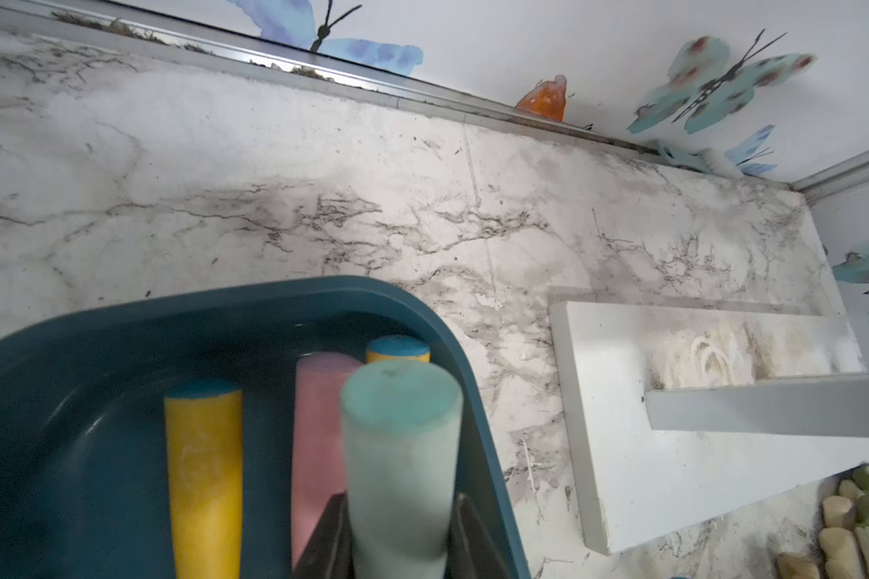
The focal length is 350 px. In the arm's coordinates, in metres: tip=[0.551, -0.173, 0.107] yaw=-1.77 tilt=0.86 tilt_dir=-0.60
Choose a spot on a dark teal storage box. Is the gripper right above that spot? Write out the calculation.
Dark teal storage box: pixel (34, 511)
Going straight down, the gripper lands at: (395, 511)
Offset right in the picture ≈ -0.102 m
Offset up in the picture ≈ -0.004 m
Picture right, in the arm's axes = (cos(yaw), sin(yaw)) = (cos(-1.77), sin(-1.77)) = (-0.198, -0.980)
Picture up, in the arm's axes = (-sin(yaw), cos(yaw)) = (0.980, -0.198)
Move = offset right × picture right + offset up × picture up = -0.102 × (-0.198, -0.980) + (-0.004) × (0.980, -0.198) = (0.016, 0.101) m
Target = tip + move = (0.551, -0.173) + (0.016, 0.101) = (0.567, -0.072) m
Distance to move = √(0.016² + 0.101²) = 0.102 m
Lined up (within 0.02 m)? 0.102 ≥ 0.02, so no
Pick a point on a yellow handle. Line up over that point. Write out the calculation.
Yellow handle: pixel (202, 413)
Going straight down, the gripper lands at: (395, 511)
Offset right in the picture ≈ -0.053 m
Offset up in the picture ≈ 0.025 m
Picture right, in the arm's axes = (cos(yaw), sin(yaw)) = (cos(-1.77), sin(-1.77)) = (-0.198, -0.980)
Picture up, in the arm's axes = (-sin(yaw), cos(yaw)) = (0.980, -0.198)
Move = offset right × picture right + offset up × picture up = -0.053 × (-0.198, -0.980) + 0.025 × (0.980, -0.198) = (0.035, 0.047) m
Target = tip + move = (0.551, -0.173) + (0.035, 0.047) = (0.586, -0.126) m
Distance to move = √(0.035² + 0.047²) = 0.059 m
Lined up to begin with (within 0.02 m)? 0.059 ≥ 0.02, so no
